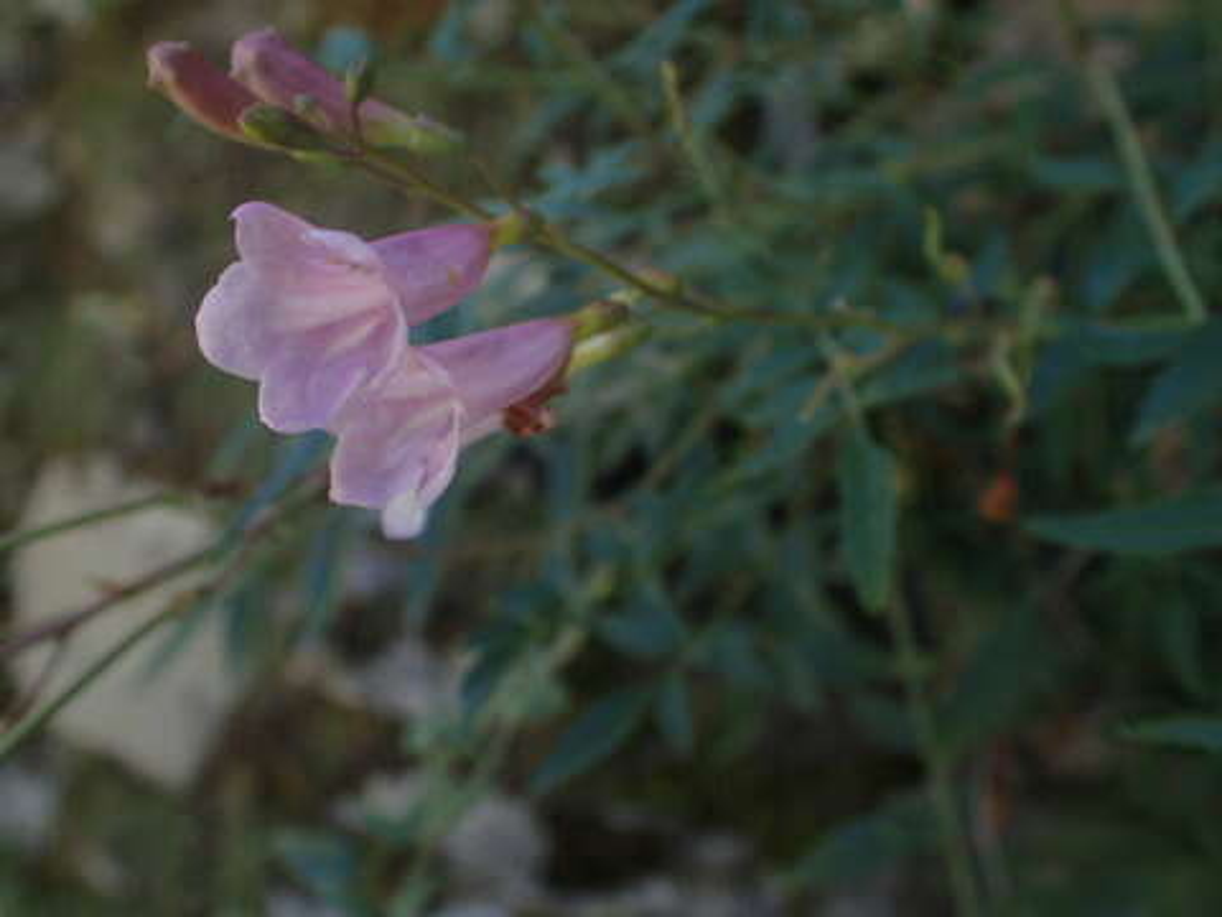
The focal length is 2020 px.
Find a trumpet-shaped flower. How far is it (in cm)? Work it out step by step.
Pixel: (327, 306)
Endpoints: (204, 355), (490, 245)
Span in pixels = sqrt((490 - 204)^2 + (355 - 245)^2) = 306 px
Physical span ≈ 2.8 cm
Depth = focal length * physical span / span in pixels = 2020 * 2.8 / 306 = 18.5 cm
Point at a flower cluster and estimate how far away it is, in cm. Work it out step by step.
Pixel: (357, 306)
Endpoints: (184, 47), (454, 469)
Span in pixels = sqrt((454 - 184)^2 + (469 - 47)^2) = 501 px
Physical span ≈ 4.6 cm
Depth = focal length * physical span / span in pixels = 2020 * 4.6 / 501 = 18.5 cm
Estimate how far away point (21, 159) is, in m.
0.458
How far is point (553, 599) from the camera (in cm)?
27.1
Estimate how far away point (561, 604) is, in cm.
27.0
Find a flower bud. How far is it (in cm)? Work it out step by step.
Pixel: (329, 98)
Endpoints: (232, 52), (449, 151)
Span in pixels = sqrt((449 - 232)^2 + (151 - 52)^2) = 239 px
Physical span ≈ 2.2 cm
Depth = focal length * physical span / span in pixels = 2020 * 2.2 / 239 = 18.6 cm
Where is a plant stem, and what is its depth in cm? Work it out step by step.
Pixel: (612, 266)
Endpoints: (352, 159), (897, 327)
Span in pixels = sqrt((897 - 352)^2 + (327 - 159)^2) = 570 px
Physical span ≈ 5.3 cm
Depth = focal length * physical span / span in pixels = 2020 * 5.3 / 570 = 18.8 cm
